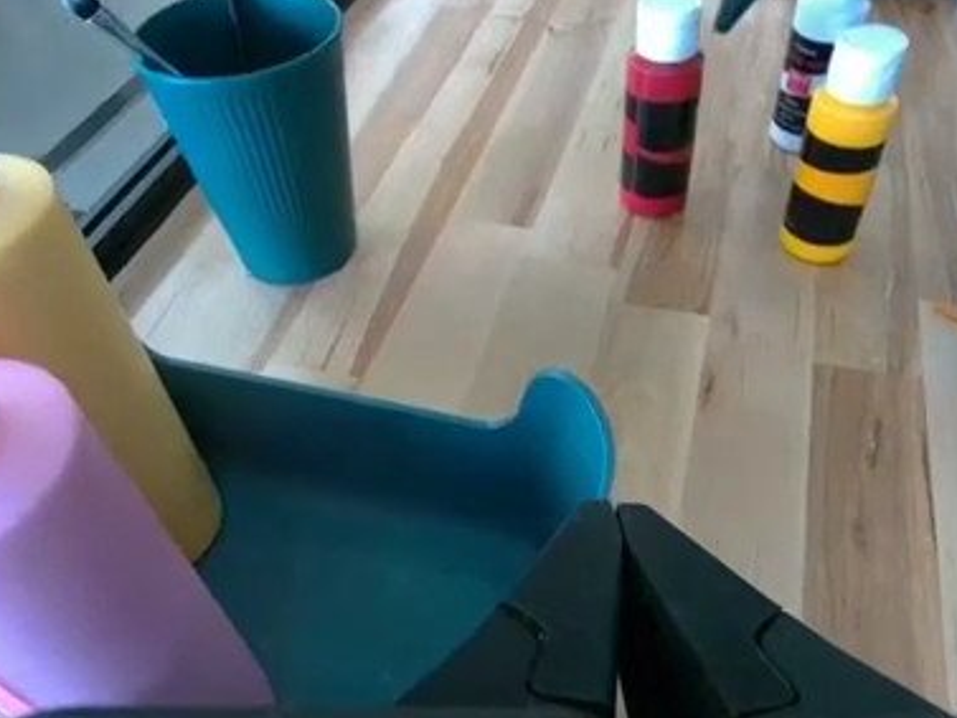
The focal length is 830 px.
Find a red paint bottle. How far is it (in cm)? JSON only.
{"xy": [668, 62], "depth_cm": 35.0}
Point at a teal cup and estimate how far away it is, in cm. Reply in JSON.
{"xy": [250, 105], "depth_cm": 30.0}
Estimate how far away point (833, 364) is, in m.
0.337
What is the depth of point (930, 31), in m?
0.525
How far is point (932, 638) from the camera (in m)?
0.259
